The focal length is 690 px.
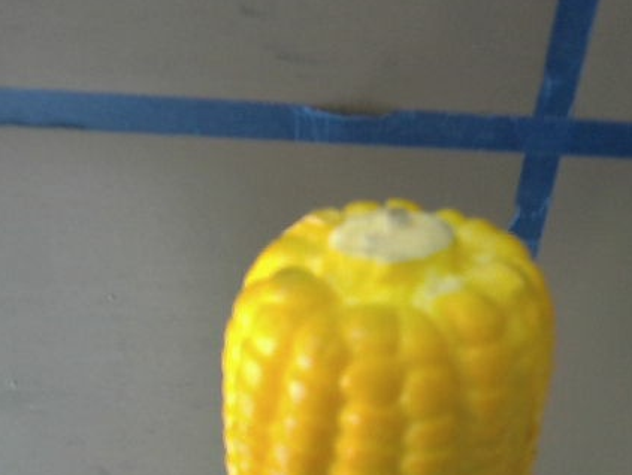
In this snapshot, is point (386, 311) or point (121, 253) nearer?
point (386, 311)

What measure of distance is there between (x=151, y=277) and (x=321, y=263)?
0.360 feet

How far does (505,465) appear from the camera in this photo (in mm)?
101

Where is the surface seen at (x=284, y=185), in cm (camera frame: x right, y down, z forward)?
(-0.9, -1.4, 18.9)

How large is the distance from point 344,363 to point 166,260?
4.55 inches

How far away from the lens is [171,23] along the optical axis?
17.1 cm

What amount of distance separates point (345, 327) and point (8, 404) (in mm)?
165

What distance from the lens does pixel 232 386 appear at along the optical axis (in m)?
0.103

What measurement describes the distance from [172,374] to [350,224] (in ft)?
0.414

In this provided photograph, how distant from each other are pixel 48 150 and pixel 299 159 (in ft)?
0.217

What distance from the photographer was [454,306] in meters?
0.096

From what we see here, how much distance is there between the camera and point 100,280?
0.655 feet

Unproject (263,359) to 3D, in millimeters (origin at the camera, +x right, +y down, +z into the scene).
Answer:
(-7, 17, 96)

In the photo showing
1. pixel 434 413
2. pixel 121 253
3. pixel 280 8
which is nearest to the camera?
pixel 434 413

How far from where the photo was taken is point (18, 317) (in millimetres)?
204

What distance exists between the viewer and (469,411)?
0.311 ft

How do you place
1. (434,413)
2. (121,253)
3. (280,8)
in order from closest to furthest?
(434,413) → (280,8) → (121,253)

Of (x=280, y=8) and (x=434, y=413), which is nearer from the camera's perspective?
(x=434, y=413)

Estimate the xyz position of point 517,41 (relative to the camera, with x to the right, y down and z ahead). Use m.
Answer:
(0.050, -0.048, 0.175)

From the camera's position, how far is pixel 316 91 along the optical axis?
0.179m

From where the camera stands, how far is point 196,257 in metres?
0.197

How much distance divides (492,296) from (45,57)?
130 millimetres

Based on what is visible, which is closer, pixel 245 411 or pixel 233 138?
pixel 245 411
